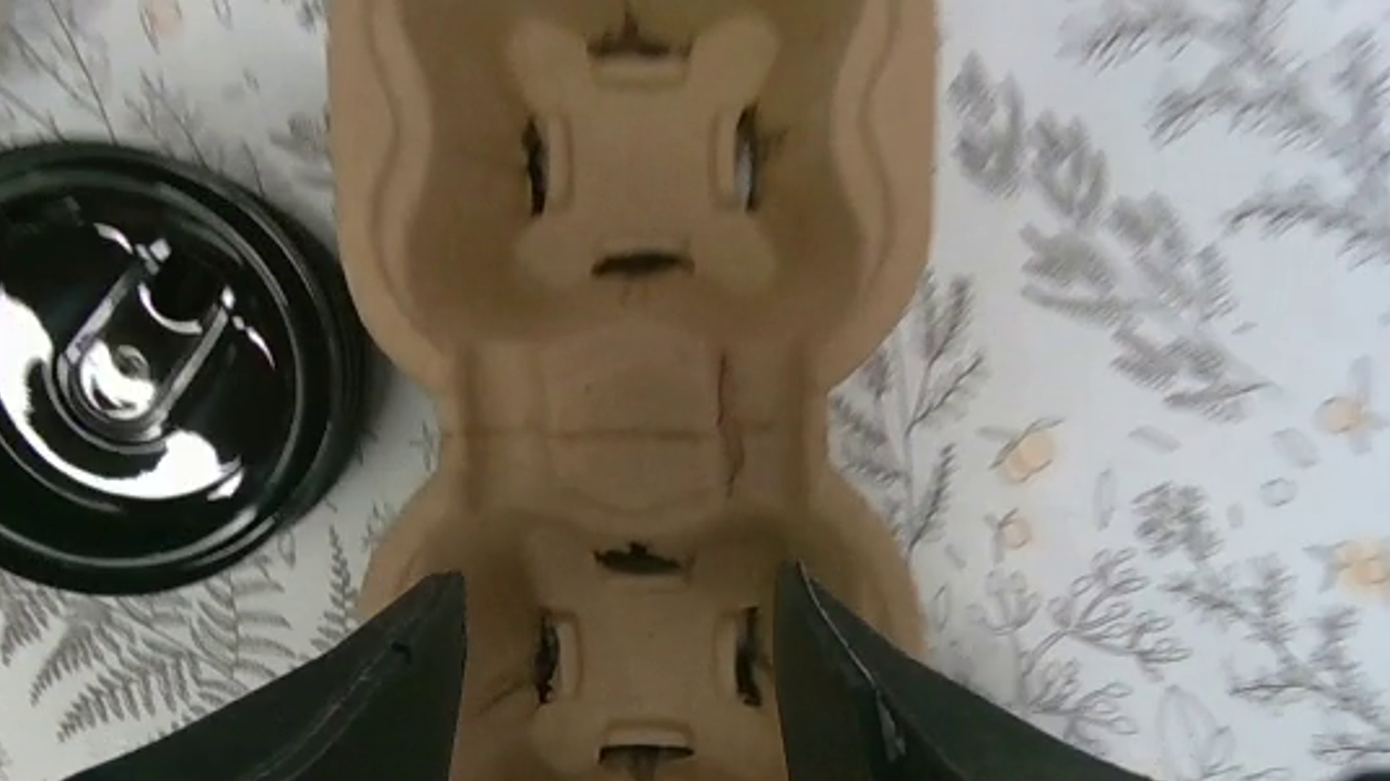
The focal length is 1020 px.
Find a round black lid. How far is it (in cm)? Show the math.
Pixel: (112, 348)
Endpoints: (37, 580), (177, 161)
Apparent size = sqrt((177 - 37)**2 + (580 - 161)**2) = 442 px
Actual size ~ 8.8 cm
Depth = focal length * actual size / apparent size = 1020 * 8.8 / 442 = 20.3 cm
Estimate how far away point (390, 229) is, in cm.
18.1
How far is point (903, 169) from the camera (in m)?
0.173
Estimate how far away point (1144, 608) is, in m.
0.253
